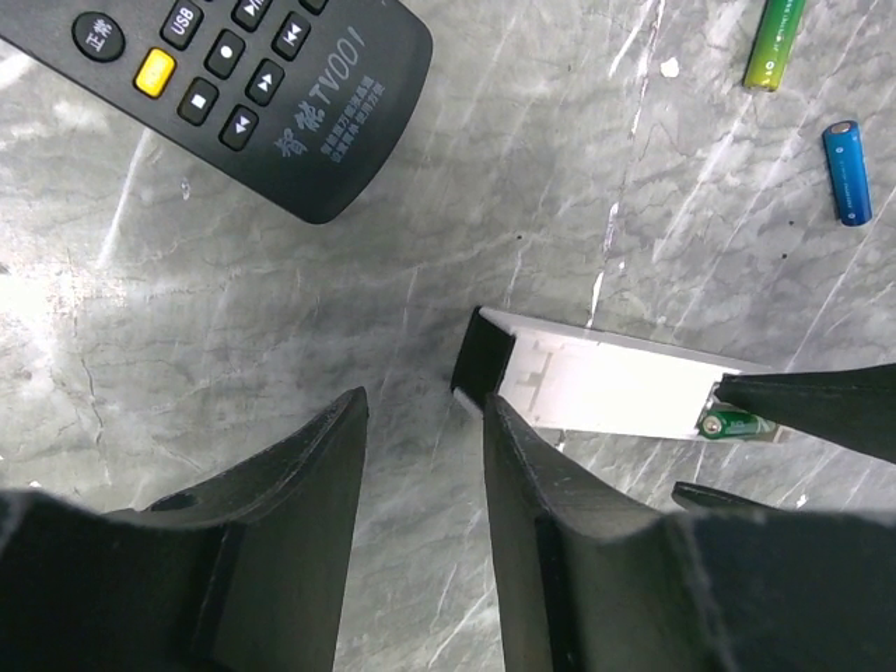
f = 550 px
Question: From the wrist camera view, is the black TV remote on the gripper's left side? True or false?
Answer: true

Question: How far forward must the end effector still travel before its fingertips draw even with the blue battery seen at (842, 139) (centimetres)?
Answer: 10.3 centimetres

Question: How far forward must the end effector still travel before its fingertips draw even with the green battery seen at (770, 66) (centimetres)?
Answer: 9.5 centimetres

Question: From the jaws, how far left or right is the green battery seen at (770, 66) (centimetres)?
Answer: right by 10.7 centimetres

Question: How far left or right should I steer the arm to line up with the blue battery seen at (842, 139) (centimetres)?
Answer: right by 14.9 centimetres

